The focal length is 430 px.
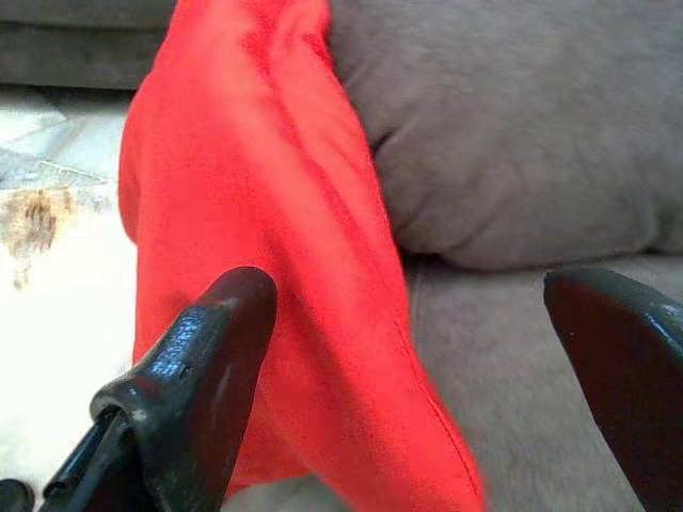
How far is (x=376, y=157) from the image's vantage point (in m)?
0.194

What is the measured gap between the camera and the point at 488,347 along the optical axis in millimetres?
200

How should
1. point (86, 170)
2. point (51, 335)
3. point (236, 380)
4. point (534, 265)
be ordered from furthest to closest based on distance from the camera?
1. point (86, 170)
2. point (51, 335)
3. point (534, 265)
4. point (236, 380)

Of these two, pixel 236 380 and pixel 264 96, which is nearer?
pixel 236 380

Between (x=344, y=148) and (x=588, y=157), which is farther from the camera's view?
(x=588, y=157)

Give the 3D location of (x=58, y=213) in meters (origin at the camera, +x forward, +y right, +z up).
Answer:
(0.762, -0.498, 0.068)

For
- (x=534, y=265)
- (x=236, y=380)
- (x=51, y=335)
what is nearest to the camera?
(x=236, y=380)

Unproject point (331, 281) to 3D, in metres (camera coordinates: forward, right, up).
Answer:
(0.105, -0.002, -0.007)

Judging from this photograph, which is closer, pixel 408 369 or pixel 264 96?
pixel 408 369

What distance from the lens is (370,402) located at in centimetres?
9.7

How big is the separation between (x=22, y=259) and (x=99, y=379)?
268 millimetres

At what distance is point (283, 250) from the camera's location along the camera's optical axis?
11.6 centimetres

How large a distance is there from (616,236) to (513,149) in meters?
0.078

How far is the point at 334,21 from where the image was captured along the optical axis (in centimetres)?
20.3

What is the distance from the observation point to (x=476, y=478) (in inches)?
3.69

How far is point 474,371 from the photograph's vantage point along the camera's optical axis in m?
0.197

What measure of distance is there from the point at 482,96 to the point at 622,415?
5.32 inches

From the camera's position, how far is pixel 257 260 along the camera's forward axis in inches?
4.88

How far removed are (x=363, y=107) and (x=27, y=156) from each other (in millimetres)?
915

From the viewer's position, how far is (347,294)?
0.103 m

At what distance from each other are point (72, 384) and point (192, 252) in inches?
22.83

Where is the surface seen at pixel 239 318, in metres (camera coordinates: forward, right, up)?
(0.074, -0.017, -0.011)

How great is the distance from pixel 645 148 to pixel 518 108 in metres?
0.061
